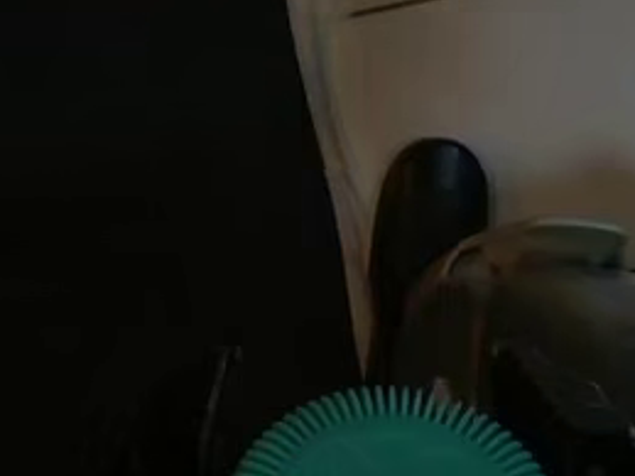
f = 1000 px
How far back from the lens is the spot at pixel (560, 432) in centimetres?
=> approx. 8.9 cm
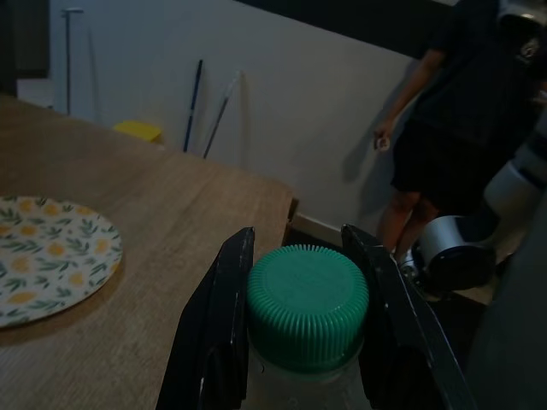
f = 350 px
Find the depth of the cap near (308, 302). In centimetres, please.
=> approx. 7.2 cm
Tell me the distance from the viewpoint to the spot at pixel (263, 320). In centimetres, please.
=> approx. 7.0 cm
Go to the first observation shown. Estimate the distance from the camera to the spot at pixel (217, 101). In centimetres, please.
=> approx. 55.4 cm
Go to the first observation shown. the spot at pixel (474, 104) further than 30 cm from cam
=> yes
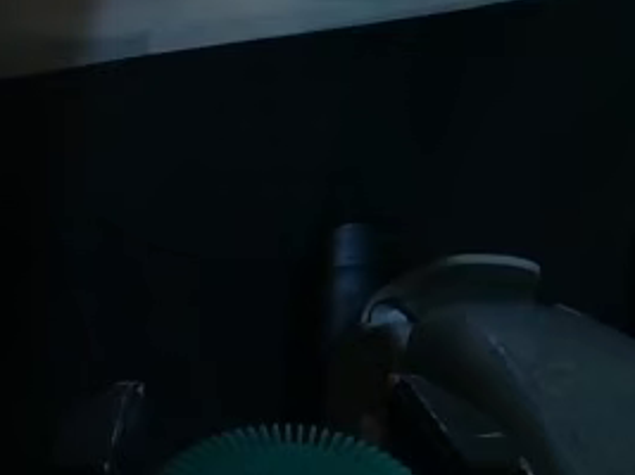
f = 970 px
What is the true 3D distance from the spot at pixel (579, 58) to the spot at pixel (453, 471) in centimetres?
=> approx. 59.3 cm
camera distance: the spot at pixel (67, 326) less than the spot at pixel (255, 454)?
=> no
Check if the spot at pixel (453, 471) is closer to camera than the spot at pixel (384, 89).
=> yes
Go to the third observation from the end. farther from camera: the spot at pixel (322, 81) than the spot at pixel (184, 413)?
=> yes
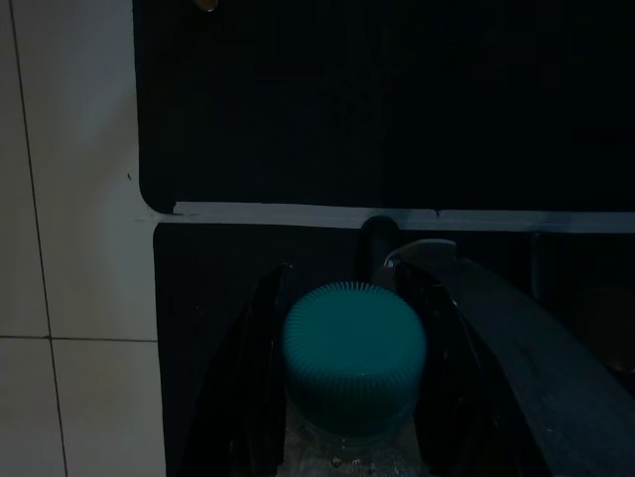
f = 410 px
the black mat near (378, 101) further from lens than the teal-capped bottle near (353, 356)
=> yes
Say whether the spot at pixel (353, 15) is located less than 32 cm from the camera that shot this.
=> no
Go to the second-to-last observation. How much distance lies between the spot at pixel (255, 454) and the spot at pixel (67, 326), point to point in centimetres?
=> approx. 57.9 cm
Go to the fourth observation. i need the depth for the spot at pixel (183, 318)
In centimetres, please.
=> approx. 63.9 cm
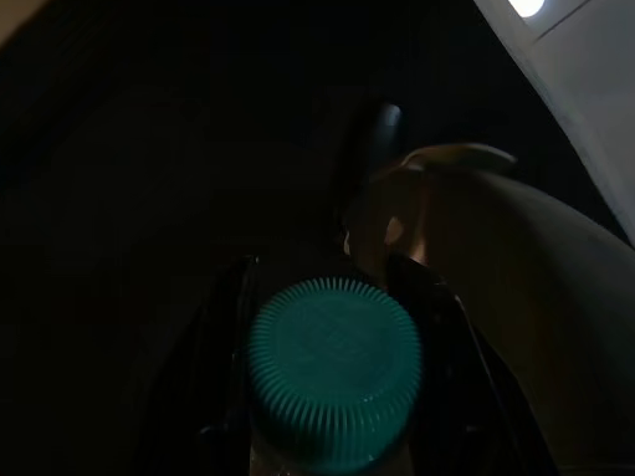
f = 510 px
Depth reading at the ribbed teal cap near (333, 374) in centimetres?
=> approx. 7.5 cm
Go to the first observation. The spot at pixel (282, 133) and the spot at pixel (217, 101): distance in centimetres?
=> approx. 4.0 cm
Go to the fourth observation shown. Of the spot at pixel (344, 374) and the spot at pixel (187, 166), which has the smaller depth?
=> the spot at pixel (344, 374)
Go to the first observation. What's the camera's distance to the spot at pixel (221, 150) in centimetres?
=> approx. 55.6 cm
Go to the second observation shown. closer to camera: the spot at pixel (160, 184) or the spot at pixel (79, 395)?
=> the spot at pixel (79, 395)
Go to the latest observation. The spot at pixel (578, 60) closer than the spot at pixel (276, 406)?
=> no
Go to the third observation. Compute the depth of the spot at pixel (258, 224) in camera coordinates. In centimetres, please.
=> approx. 63.4 cm
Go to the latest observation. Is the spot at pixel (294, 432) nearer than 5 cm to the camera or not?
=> no
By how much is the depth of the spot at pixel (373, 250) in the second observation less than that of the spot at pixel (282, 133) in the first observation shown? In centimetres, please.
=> 47.3 cm
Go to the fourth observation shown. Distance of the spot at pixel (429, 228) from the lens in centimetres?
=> approx. 60.1 cm
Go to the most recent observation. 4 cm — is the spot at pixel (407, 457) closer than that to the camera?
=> no
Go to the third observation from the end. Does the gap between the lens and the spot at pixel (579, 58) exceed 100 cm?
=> no
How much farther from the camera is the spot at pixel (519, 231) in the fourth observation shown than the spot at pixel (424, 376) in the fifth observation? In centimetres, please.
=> 51.9 cm
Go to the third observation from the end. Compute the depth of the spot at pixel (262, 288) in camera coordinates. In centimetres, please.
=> approx. 63.8 cm
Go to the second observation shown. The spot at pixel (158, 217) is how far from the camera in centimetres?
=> approx. 45.3 cm
